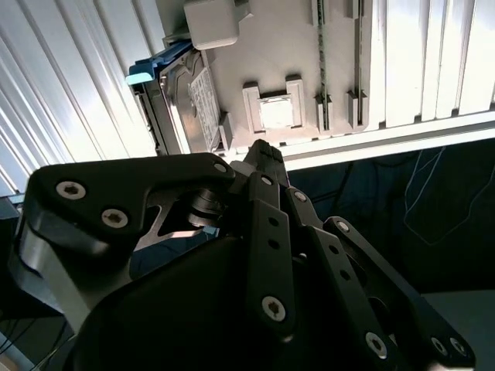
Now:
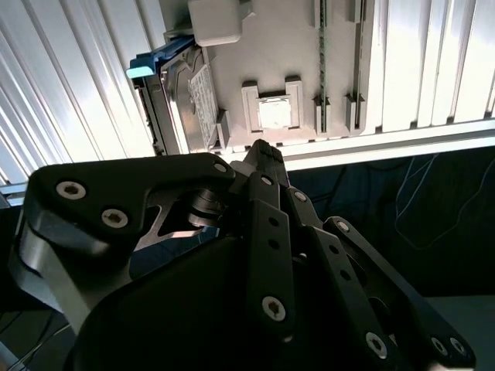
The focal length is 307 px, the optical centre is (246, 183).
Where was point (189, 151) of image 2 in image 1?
[190, 152]
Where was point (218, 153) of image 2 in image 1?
[222, 155]
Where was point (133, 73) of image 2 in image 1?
[132, 79]
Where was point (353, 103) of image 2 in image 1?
[355, 100]
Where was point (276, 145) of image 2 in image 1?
[279, 145]
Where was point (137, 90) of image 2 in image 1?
[137, 96]
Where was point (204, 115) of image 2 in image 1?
[206, 118]
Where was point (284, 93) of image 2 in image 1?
[285, 92]
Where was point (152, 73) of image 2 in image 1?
[151, 78]
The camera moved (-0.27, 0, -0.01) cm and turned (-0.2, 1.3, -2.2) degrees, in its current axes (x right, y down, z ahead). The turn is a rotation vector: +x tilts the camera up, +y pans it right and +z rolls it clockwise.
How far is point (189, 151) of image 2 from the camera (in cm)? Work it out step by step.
Match in image 1: (190, 152)
Lens distortion: small
With the camera's turn undone = (190, 152) rotated by (0.2, -1.3, 2.2) degrees = (184, 149)
Disparity in x = 184 - 189 = -5 px, too small to triangulate
Depth by eye ≈ 22.9 cm
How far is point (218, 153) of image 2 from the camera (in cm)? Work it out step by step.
Match in image 1: (222, 155)
Lens distortion: small
With the camera's turn undone = (222, 155) rotated by (0.2, -1.3, 2.2) degrees = (216, 153)
Disparity in x = 216 - 218 = -2 px, too small to triangulate
Depth by eye ≈ 39.8 cm
